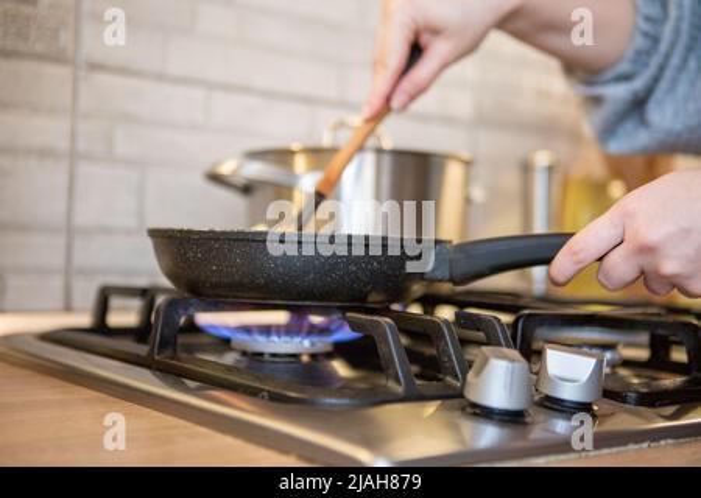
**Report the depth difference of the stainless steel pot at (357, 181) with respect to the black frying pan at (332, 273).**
1.1 feet.

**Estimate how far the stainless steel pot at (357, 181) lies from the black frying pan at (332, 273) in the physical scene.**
1.1 feet.

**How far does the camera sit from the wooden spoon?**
4.1 feet.

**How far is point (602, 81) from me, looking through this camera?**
4.4 feet.

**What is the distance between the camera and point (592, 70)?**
4.4 feet.

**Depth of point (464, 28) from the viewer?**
4.0 feet.

